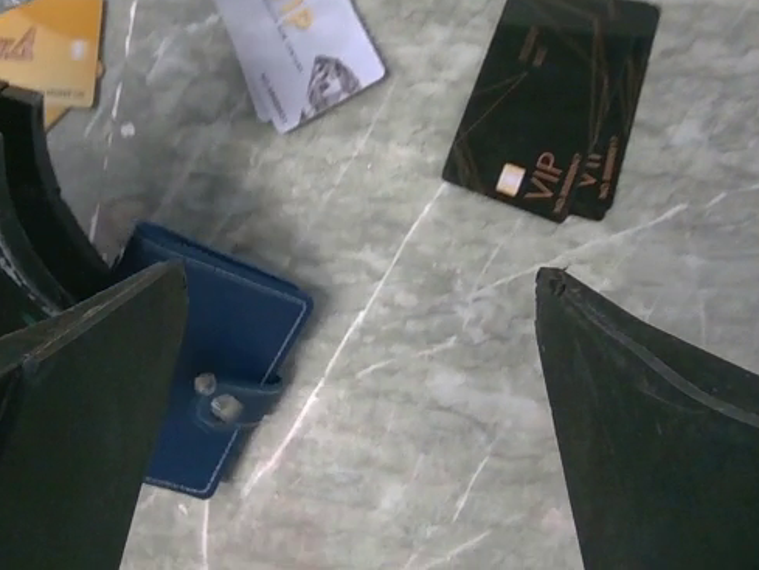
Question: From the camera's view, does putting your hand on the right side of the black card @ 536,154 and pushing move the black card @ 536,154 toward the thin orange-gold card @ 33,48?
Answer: yes

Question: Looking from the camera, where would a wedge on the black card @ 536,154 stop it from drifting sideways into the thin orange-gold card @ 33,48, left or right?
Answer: left

